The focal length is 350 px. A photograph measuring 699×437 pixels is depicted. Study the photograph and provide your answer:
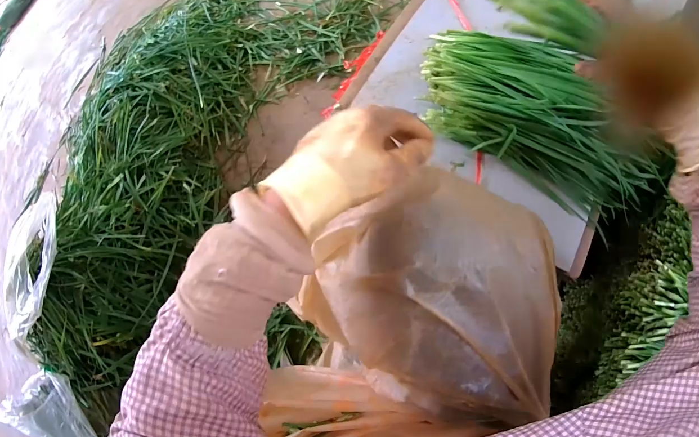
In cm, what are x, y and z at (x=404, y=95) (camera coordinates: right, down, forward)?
(7.2, -16.7, 44.4)

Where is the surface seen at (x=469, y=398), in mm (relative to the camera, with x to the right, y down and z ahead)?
(107, 168, 273)

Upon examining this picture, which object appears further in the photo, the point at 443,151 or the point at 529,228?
the point at 443,151

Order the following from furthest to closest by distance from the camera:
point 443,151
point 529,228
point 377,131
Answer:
point 443,151 → point 529,228 → point 377,131

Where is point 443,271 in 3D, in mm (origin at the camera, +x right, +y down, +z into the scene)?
(72, 41, 257)

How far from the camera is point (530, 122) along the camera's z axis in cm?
34.9

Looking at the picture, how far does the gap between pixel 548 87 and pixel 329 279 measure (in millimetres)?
340

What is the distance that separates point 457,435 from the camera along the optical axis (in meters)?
0.265

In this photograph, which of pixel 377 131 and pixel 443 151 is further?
pixel 443 151

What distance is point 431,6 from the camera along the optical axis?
0.475m

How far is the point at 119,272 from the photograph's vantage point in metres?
0.634

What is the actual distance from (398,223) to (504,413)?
21.6cm

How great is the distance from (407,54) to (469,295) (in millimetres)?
359

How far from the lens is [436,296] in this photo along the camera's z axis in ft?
0.849

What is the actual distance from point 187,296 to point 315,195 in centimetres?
10.7

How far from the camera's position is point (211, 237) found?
0.210 m

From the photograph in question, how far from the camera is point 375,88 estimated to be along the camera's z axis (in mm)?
450

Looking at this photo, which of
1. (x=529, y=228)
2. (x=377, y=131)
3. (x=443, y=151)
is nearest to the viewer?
(x=377, y=131)

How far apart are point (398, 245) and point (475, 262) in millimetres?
63

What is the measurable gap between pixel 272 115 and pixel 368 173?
68.2 cm

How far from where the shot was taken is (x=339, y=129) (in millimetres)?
237

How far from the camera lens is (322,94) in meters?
0.820
